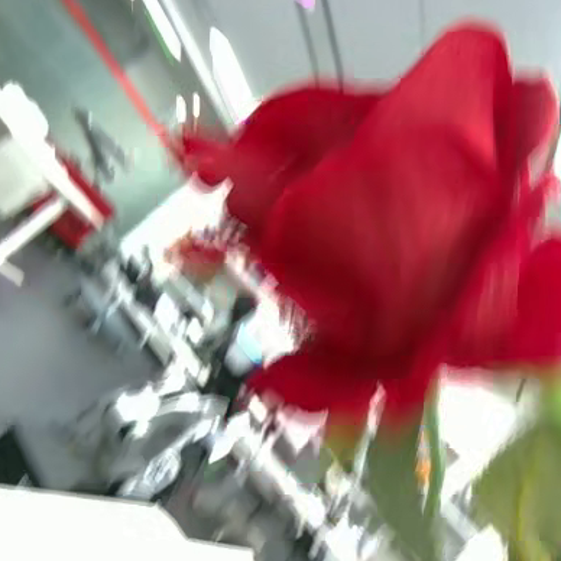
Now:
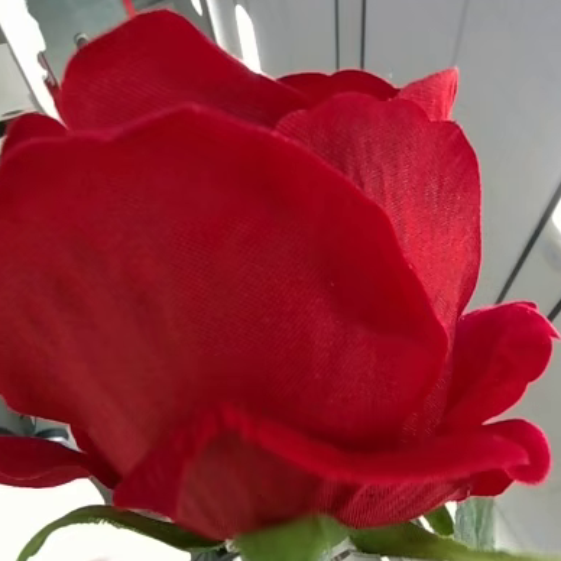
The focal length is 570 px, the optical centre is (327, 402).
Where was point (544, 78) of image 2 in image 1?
[515, 32]
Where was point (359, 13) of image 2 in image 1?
[325, 15]
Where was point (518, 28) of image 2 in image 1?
out of view
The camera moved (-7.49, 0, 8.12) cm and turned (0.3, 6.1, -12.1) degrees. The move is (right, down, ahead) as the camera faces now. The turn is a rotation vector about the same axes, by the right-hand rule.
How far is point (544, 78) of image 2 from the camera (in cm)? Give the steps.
Match in image 1: (515, 32)
Lens distortion: too large to triangulate
Estimated depth ≈ 244.7 cm
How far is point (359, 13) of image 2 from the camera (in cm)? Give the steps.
Match in image 1: (325, 15)
Lens distortion: too large to triangulate
Estimated depth ≈ 350.3 cm
